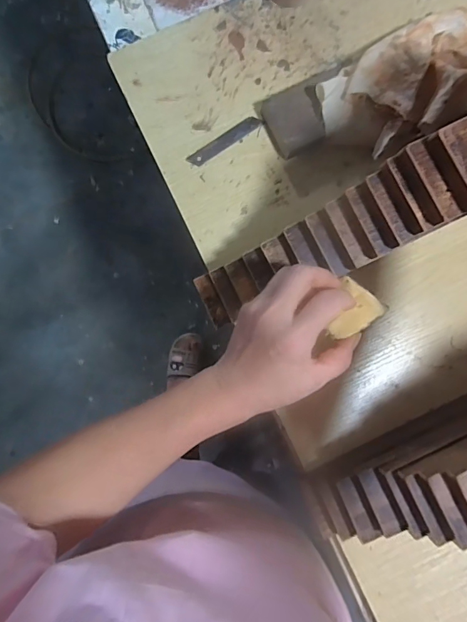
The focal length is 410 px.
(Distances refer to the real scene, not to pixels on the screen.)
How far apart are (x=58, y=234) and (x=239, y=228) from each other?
1061mm

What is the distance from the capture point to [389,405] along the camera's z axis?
1.553ft

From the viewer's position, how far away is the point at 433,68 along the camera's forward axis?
41.8 cm

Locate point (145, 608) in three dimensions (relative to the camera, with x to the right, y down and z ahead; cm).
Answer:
(-4.8, 15.7, 23.4)

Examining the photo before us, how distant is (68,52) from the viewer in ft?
4.254

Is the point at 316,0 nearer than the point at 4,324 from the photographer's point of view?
Yes

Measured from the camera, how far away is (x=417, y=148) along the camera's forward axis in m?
0.289

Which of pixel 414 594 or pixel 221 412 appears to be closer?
pixel 221 412

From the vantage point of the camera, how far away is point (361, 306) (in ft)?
1.150

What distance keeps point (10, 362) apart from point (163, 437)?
1.185m

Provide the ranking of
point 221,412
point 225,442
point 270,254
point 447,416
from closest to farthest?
point 221,412 → point 270,254 → point 447,416 → point 225,442

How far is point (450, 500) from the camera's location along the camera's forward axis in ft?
1.188

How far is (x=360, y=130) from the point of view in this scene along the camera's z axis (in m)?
0.453

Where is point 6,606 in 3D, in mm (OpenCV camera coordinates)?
(-120, 153, 227)

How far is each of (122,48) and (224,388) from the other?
42.8cm

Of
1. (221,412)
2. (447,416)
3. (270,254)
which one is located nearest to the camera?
(221,412)

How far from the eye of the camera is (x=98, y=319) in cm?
136.0

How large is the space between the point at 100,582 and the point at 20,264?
4.187 feet

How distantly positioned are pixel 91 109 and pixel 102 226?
39.6 centimetres

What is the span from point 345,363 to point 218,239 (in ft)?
0.670

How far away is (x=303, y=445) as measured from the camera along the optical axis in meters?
0.470

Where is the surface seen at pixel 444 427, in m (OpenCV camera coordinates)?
(0.204, 0.110, 0.428)

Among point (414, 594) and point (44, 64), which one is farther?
point (44, 64)
